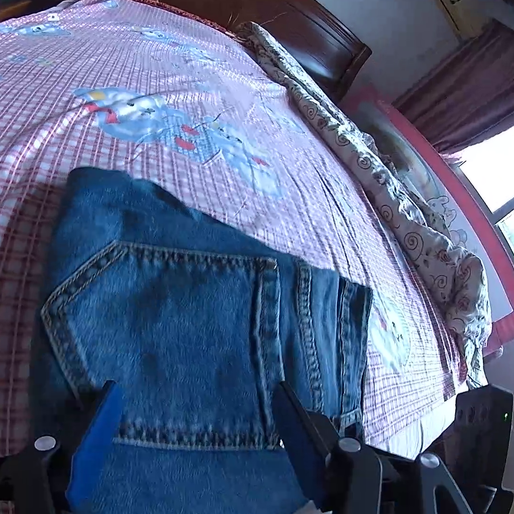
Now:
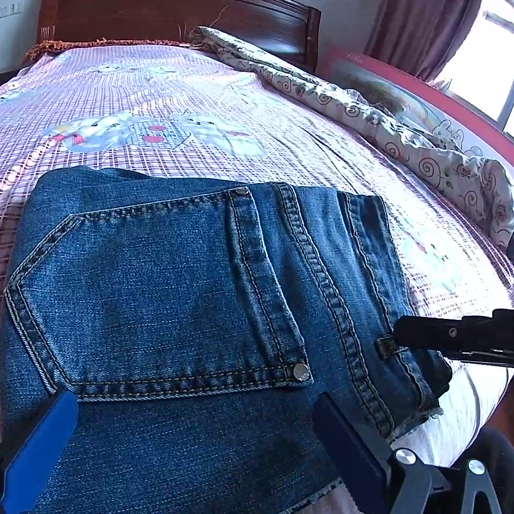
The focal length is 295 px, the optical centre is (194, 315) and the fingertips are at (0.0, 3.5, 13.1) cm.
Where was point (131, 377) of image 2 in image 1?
[165, 426]
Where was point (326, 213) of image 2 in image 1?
[327, 297]
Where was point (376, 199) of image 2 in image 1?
[367, 289]
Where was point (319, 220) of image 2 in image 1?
[320, 303]
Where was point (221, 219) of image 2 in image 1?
[250, 289]
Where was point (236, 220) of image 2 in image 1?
[262, 294]
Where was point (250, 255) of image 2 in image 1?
[266, 330]
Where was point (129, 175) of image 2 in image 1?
[166, 198]
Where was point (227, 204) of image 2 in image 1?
[257, 274]
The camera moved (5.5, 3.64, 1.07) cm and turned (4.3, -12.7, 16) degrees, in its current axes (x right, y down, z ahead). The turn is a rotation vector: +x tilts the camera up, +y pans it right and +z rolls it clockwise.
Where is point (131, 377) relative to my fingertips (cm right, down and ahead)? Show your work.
In image 1: (165, 426)
Lens distortion: small
Without the rotation = (165, 426) rotated by (-4.3, 12.7, -16) degrees = (267, 448)
Disparity in x = 267 - 131 = 136 px
Pixels from centre = 267 - 194 = 73 px
Depth = (focal length * move right - pixels from centre * move ahead) / disparity = (295 * 5.5 - 73 * 1.07) / 136 = (1622.5 - 78.11) / 136 = 1544.39 / 136 = 11.4 cm
Right of the camera = (x - centre x) * depth / focal length = (131 - 194) * 11.4 / 295 = -2.4 cm
Down from the camera = (y - centre y) * depth / focal length = (377 - 315) * 11.4 / 295 = 2.4 cm
From the fingertips = (right, down, depth) - fingertips = (-2.4, 2.4, 11.4) - (0.0, 3.5, 13.1) = (-2.4, -1.1, -1.7) cm
Is that point where the fingertips would close? maybe
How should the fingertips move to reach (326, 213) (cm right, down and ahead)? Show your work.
In image 1: (327, 297)
Lens distortion: noticeable, but triangulation still works here
Without the rotation = (327, 297) rotated by (-4.3, 12.7, -16) degrees = (405, 268)
Disparity in x = 405 - 326 = 79 px
Pixels from centre = 405 - 194 = 211 px
Depth = (focal length * move right - pixels from centre * move ahead) / disparity = (295 * 5.5 - 211 * 1.07) / 79 = (1622.5 - 225.77) / 79 = 1396.73 / 79 = 17.7 cm
Right of the camera: about 9.0 cm
Down from the camera: about -6.9 cm
From the fingertips = (right, down, depth) - fingertips = (9.0, -6.9, 17.7) - (0.0, 3.5, 13.1) = (9.0, -10.4, 4.6) cm
Is that point where the fingertips would close? no
